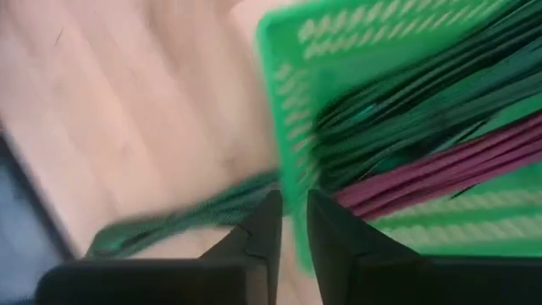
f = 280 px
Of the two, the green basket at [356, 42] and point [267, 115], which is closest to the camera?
green basket at [356, 42]
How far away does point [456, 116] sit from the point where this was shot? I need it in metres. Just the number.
0.139
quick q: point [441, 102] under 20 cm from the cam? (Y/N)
Y
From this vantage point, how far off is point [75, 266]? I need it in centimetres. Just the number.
3.4
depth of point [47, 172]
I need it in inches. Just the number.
8.5
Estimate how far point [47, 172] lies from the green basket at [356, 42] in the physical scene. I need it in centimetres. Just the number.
24.2
